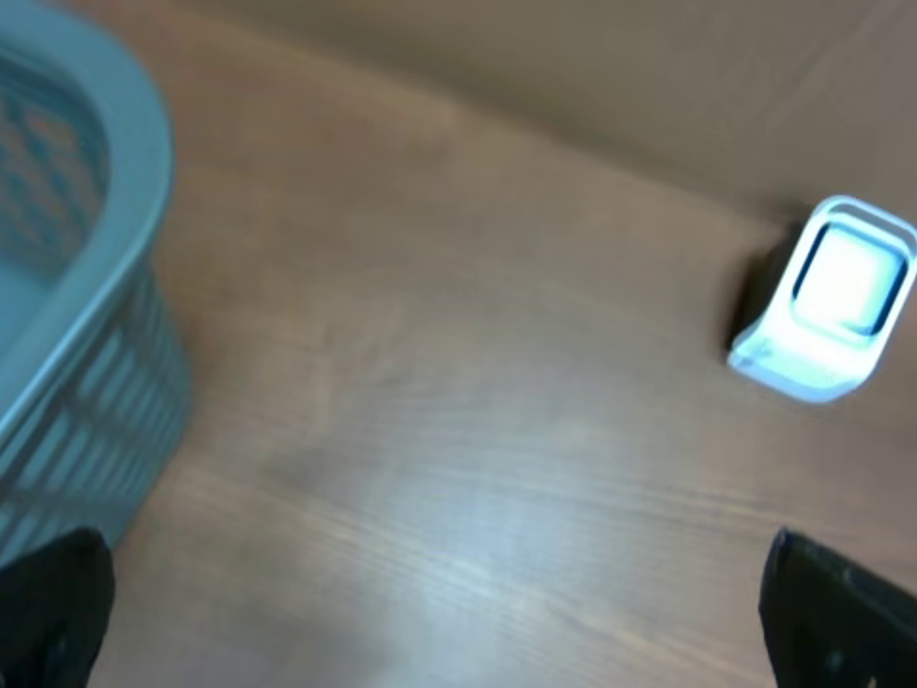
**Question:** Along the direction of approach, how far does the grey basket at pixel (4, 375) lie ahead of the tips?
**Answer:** 7.5 centimeters

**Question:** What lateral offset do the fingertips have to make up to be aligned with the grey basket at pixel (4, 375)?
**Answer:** 11.5 centimeters to the left

